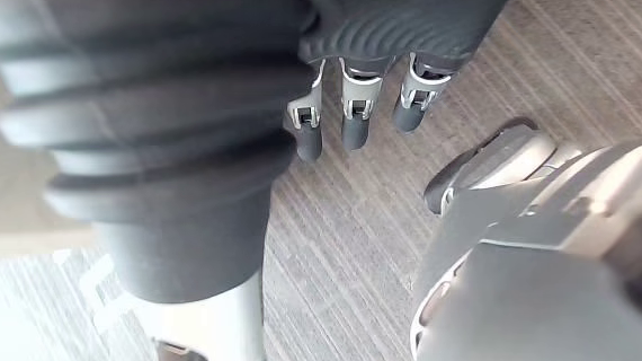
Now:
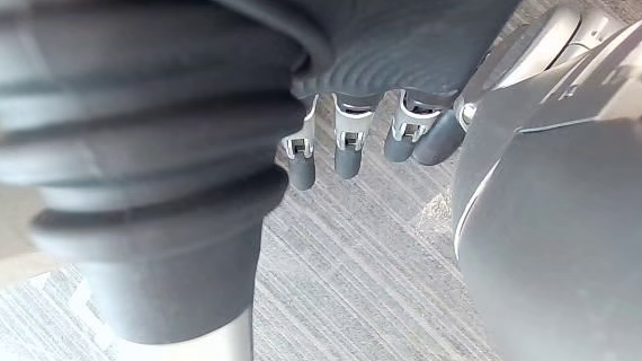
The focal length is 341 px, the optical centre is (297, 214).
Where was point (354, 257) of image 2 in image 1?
[346, 298]
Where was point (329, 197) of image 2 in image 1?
[334, 236]
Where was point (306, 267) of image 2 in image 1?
[300, 297]
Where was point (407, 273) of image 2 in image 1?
[394, 325]
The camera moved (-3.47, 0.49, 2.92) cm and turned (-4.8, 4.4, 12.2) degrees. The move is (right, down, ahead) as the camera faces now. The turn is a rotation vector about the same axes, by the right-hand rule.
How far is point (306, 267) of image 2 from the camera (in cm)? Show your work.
Match in image 1: (300, 297)
Lens distortion: small
Without the rotation = (300, 297) rotated by (4.8, -4.4, -12.2) degrees = (288, 268)
Disparity in x = 288 - 306 = -18 px
Pixels from centre = 288 - 297 = -9 px
Depth = (focal length * move right - pixels from centre * move ahead) / disparity = (341 * (-3.47) - (-9) * 2.92) / (-18) = (-1183.27 - (-26.28)) / (-18) = -1156.99 / (-18) = 64.3 cm
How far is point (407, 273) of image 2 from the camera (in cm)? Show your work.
Match in image 1: (394, 325)
Lens distortion: small
Without the rotation = (394, 325) rotated by (4.8, -4.4, -12.2) degrees = (382, 273)
Disparity in x = 382 - 407 = -25 px
Pixels from centre = 382 - 297 = 85 px
Depth = (focal length * move right - pixels from centre * move ahead) / disparity = (341 * (-3.47) - 85 * 2.92) / (-25) = (-1183.27 - 248.2) / (-25) = -1431.47 / (-25) = 57.3 cm
